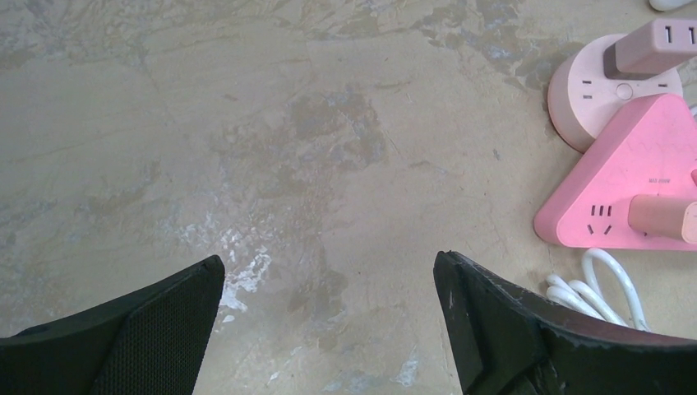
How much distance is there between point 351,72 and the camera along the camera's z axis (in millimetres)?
323

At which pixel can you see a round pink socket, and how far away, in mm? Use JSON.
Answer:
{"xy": [592, 99], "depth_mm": 288}

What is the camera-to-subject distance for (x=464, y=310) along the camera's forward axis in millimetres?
127

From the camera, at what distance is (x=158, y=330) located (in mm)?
96

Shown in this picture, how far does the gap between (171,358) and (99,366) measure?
3.2 cm

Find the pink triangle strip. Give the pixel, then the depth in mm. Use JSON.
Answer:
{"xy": [633, 181], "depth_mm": 256}

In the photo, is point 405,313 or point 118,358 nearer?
point 118,358

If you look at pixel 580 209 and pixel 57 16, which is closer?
pixel 580 209

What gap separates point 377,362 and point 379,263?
7.1 centimetres

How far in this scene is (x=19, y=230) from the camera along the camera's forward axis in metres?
0.27

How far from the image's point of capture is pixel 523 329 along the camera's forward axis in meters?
0.08

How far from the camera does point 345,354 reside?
255 millimetres

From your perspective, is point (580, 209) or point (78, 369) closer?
point (78, 369)

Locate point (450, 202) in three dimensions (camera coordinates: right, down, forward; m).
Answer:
(0.079, 0.001, 0.293)

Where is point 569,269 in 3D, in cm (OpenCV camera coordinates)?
(17.3, 5.5, 28.2)

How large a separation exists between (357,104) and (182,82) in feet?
0.51

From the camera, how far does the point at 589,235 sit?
259 mm

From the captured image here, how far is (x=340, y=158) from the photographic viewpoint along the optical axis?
0.30 metres

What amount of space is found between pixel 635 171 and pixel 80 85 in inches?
17.89
